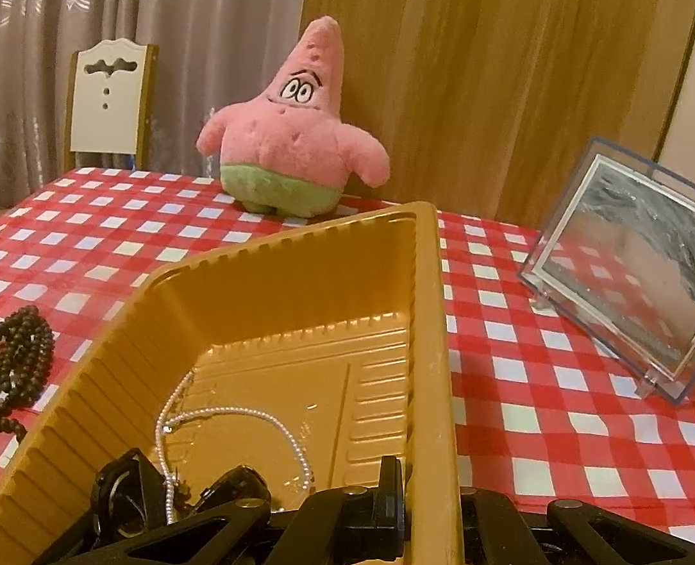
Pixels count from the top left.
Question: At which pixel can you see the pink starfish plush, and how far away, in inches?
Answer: column 294, row 127, 20 inches

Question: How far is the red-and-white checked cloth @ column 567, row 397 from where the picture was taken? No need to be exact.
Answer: 13 inches

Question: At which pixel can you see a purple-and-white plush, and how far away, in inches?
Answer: No purple-and-white plush in view, so I can't say.

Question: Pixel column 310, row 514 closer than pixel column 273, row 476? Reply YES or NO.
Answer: YES

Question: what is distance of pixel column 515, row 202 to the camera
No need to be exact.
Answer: 24 inches

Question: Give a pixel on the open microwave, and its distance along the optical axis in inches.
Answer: No open microwave in view, so I can't say.

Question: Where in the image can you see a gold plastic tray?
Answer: column 252, row 294

